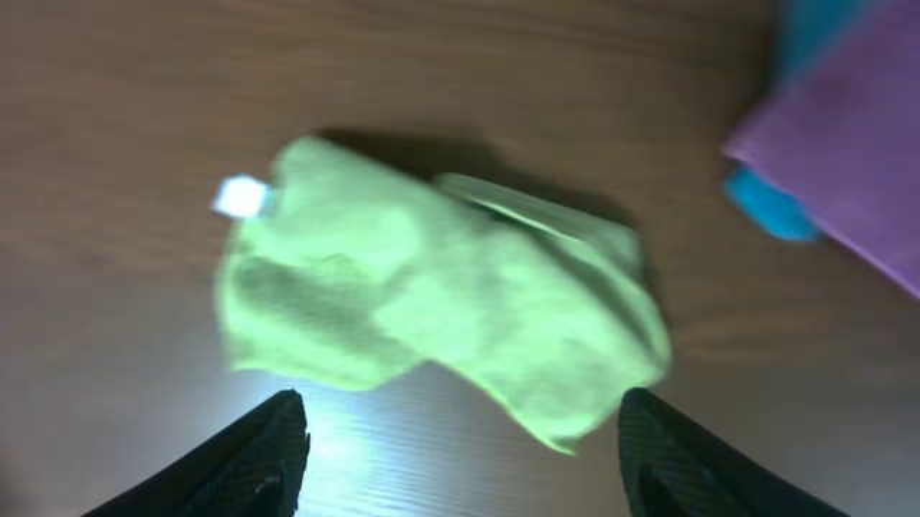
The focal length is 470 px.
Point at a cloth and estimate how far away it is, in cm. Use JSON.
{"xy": [433, 303], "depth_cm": 29.5}
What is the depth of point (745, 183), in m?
0.288
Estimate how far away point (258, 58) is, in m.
0.323
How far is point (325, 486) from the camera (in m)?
0.339
